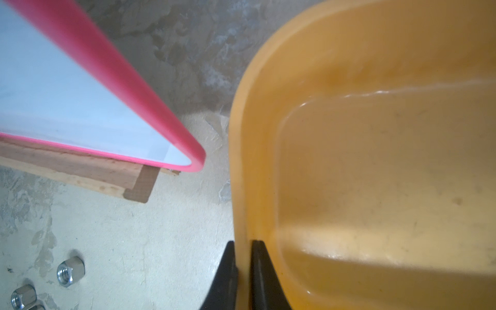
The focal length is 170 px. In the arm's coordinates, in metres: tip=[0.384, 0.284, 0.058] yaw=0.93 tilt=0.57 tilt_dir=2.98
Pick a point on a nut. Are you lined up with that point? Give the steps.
Nut: at (71, 268)
Where the gripper would land: (259, 228)
Gap right in the picture ~ -0.229 m
Gap up in the picture ~ -0.073 m
Picture right, in the arm's axes = (cos(yaw), sin(yaw)) = (cos(0.93), sin(0.93)) = (0.598, 0.802)
Picture up, in the arm's axes = (-sin(yaw), cos(yaw)) = (-0.802, 0.598)
Move = gap right * picture right + gap up * picture up = -0.229 * (0.598, 0.802) + (-0.073) * (-0.802, 0.598) = (-0.078, -0.227) m
New position = tip + move = (0.384, 0.284) + (-0.078, -0.227) = (0.306, 0.057) m
Distance to move = sqrt((-0.078)**2 + (-0.227)**2) = 0.240 m
Lined up (within 0.02 m)? 0.240 >= 0.02, so no
